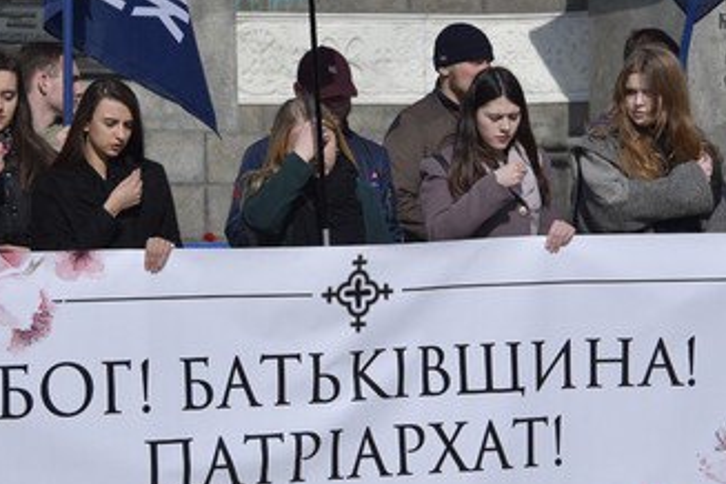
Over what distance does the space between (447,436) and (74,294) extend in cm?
130

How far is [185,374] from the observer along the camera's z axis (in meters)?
6.92

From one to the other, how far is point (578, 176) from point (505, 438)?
3.46 ft

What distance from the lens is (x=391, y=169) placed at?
835cm

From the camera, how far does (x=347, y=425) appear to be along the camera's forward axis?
7.11 m

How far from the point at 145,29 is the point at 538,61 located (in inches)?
321

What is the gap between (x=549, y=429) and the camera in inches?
290

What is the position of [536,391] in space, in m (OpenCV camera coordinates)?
(0.56, 0.48, 7.35)

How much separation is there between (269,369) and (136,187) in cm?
70

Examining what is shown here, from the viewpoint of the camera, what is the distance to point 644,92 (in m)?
7.69

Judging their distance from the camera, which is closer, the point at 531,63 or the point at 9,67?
the point at 9,67

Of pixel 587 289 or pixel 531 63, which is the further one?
pixel 531 63

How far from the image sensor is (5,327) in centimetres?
672

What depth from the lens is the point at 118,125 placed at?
704cm

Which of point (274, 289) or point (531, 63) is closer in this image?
point (274, 289)

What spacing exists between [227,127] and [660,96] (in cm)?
465

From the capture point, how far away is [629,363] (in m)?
7.47

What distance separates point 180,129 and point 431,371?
4.79 metres

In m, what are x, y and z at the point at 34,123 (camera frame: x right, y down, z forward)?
(-1.18, -0.43, 8.10)

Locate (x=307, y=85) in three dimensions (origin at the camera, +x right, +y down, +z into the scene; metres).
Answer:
(-0.18, -0.52, 7.50)

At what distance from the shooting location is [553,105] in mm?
15304
